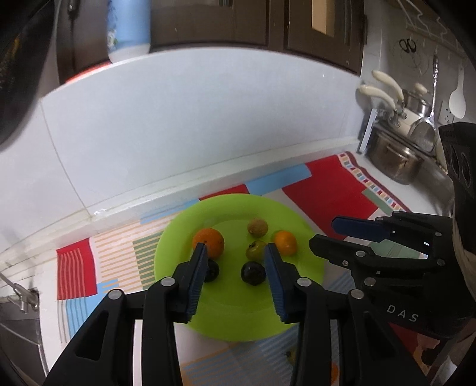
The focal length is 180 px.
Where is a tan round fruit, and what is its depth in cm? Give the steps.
Pixel: (258, 227)
Edge pixels: (251, 220), (265, 234)
Size in pixels = sqrt((265 - 251)^2 + (234 - 220)^2) = 20 px
True size: about 2.8 cm
Depth = focal length * true size / size in pixels = 180 * 2.8 / 20 = 25.2 cm
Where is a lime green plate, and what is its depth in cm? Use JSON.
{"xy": [238, 320], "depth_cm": 16.8}
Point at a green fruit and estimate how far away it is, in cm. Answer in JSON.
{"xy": [255, 248], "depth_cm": 21.8}
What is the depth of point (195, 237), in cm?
22.0
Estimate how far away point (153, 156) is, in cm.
23.6
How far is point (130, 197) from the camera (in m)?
0.25
